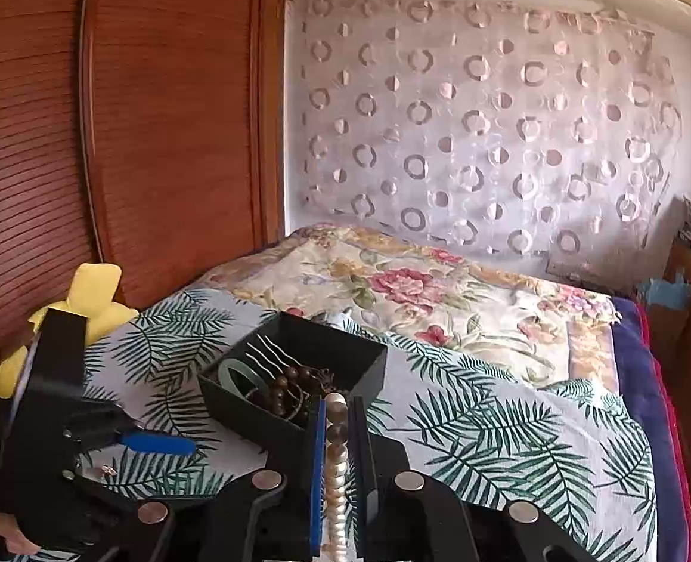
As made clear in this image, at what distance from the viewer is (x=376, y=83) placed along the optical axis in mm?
1960

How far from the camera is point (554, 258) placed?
6.169 ft

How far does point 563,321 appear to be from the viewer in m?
1.05

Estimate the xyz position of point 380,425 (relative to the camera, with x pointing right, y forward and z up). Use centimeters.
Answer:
(3.3, 32.3, -13.3)

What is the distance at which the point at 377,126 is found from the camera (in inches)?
81.38

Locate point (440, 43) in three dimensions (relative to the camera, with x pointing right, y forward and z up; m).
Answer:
(0.530, 1.701, 1.347)

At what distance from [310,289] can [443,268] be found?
1.758ft

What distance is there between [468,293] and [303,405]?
1.00 metres

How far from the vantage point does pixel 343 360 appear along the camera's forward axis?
1.191 feet

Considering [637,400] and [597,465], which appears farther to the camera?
[637,400]

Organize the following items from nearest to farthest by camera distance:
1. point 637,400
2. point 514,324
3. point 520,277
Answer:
point 637,400 < point 514,324 < point 520,277

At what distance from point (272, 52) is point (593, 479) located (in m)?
2.42

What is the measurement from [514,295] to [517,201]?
919mm

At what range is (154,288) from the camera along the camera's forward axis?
1.07 meters

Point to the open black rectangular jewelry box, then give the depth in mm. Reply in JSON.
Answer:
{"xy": [291, 374], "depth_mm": 339}

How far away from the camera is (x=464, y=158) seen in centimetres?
192.1

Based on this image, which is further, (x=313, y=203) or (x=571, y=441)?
(x=313, y=203)

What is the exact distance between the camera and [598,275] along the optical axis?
1.75 meters
